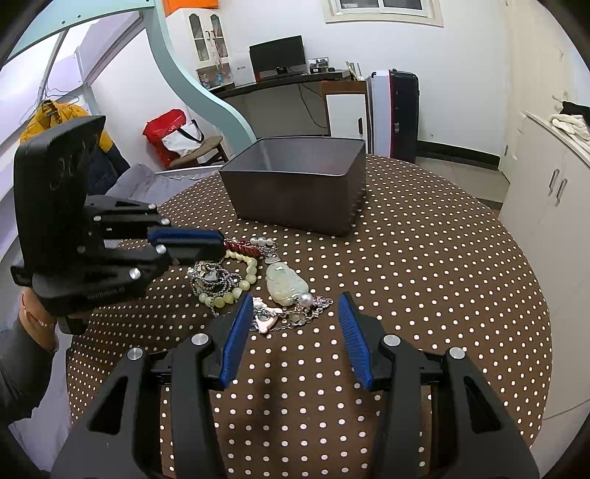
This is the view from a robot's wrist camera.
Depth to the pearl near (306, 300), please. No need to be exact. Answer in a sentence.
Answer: I'd say 165 mm.
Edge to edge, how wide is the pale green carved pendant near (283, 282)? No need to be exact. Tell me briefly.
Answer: Roughly 28 mm.
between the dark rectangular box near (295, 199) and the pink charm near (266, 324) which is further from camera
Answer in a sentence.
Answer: The dark rectangular box is farther.
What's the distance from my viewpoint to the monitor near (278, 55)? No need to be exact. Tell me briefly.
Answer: About 1511 mm.
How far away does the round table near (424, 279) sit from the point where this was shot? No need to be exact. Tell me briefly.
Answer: About 168 mm from the camera.
